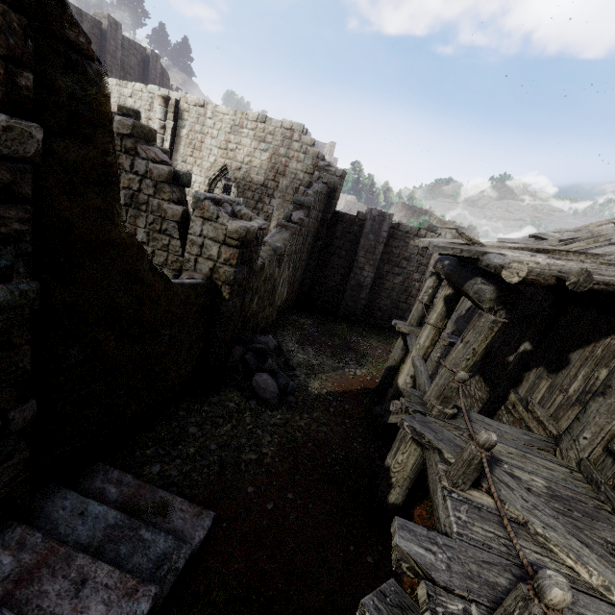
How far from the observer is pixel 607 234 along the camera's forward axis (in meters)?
6.94

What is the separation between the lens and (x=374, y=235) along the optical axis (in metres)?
16.8

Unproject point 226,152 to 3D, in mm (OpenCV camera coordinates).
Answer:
(-4378, -8367, 16578)

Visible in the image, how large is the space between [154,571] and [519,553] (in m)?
4.05

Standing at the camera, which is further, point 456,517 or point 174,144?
point 174,144

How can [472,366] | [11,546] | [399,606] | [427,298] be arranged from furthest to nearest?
[427,298] → [472,366] → [11,546] → [399,606]

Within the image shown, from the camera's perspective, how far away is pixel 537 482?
409cm

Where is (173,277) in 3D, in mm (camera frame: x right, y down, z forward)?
(-3452, -779, 7918)

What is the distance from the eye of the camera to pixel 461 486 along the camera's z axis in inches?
141

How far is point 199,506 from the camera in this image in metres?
5.00

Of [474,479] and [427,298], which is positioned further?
[427,298]

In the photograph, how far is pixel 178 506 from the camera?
491 centimetres

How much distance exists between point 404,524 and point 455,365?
2.72m

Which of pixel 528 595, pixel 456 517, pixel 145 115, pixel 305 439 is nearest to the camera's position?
pixel 528 595

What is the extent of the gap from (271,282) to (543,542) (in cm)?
983

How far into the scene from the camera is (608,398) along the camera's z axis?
14.9ft

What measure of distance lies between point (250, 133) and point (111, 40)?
16.2 meters

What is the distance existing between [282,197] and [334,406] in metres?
11.6

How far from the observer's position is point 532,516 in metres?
3.40

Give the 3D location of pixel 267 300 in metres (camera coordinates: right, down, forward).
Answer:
(-1.54, -0.28, 11.87)

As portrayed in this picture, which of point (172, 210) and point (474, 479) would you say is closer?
point (474, 479)

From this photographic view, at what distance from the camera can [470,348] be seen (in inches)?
192

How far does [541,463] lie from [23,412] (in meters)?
6.79
